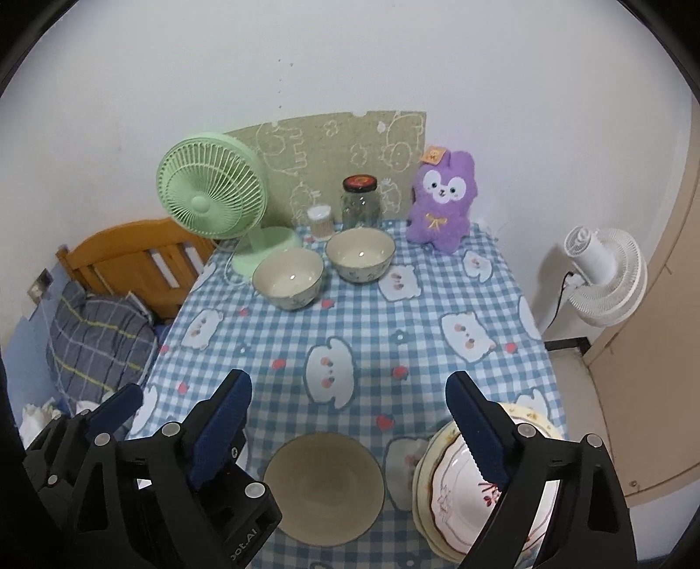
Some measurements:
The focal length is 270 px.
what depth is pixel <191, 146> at Approx. 318 mm.
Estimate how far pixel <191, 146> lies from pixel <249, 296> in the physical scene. Approx. 313 mm.
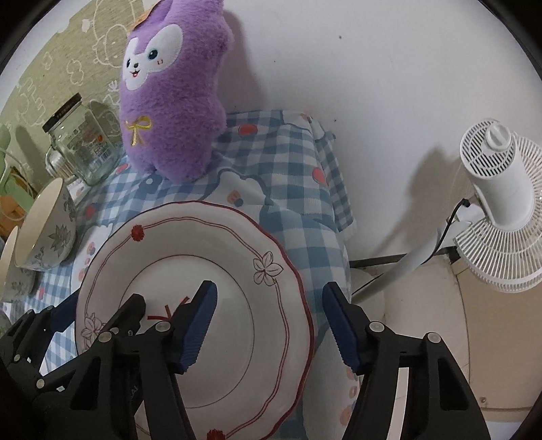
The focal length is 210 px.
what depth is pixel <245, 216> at Approx. 137 mm.
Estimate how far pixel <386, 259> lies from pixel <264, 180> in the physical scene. Approx. 823 mm.
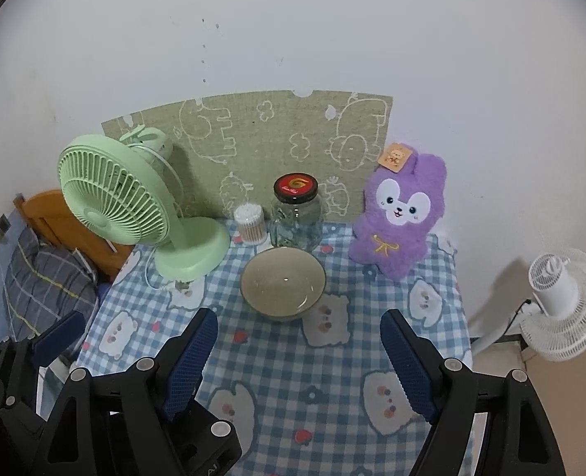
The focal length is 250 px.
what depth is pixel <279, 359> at Approx. 353 mm.
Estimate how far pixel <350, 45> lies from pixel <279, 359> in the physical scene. Approx. 482 mm.
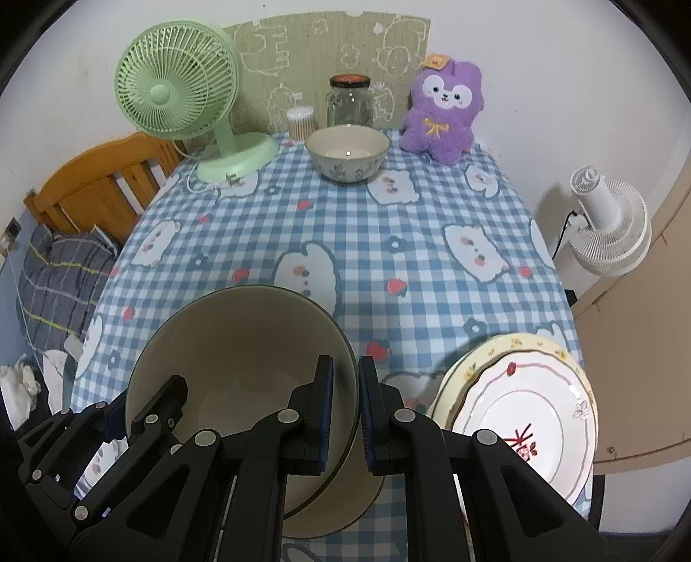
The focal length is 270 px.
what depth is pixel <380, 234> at Approx. 343 mm.
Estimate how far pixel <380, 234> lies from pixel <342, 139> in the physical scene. Approx. 191 mm.
